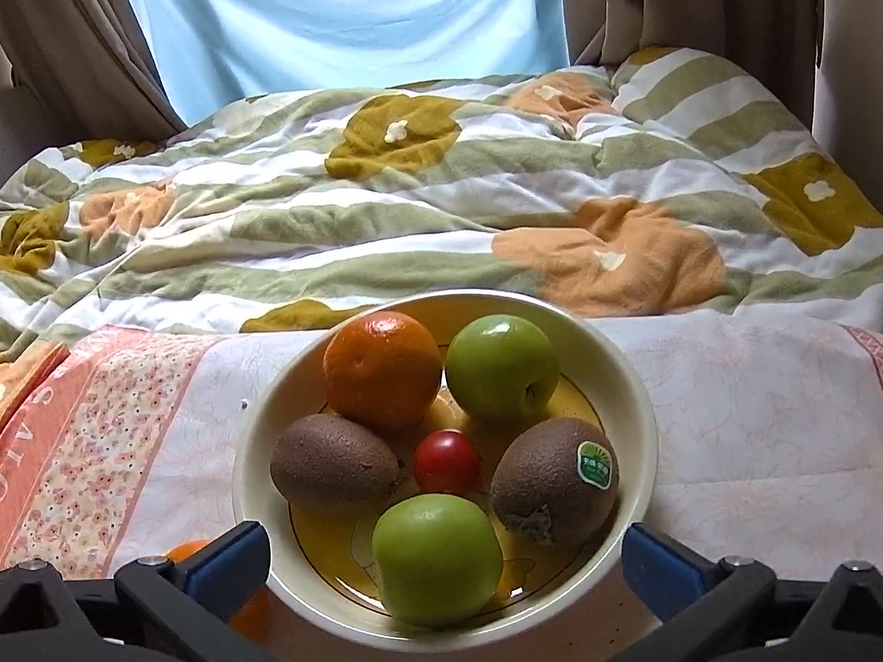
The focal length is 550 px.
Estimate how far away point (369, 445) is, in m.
0.249
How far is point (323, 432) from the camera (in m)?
0.253
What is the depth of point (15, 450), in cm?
34.5
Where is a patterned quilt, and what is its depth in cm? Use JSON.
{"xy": [661, 183], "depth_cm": 68.2}
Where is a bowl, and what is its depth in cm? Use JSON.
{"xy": [600, 384], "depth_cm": 27.3}
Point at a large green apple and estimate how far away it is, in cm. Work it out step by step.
Pixel: (435, 547)
Edges: (378, 569), (500, 549)
Span in the image = sqrt((500 - 378)^2 + (569 - 549)^2) = 124 px
Actual span: about 4.7 cm
Distance = focal length * actual span / span in the image = 550 * 4.7 / 124 = 20.8 cm
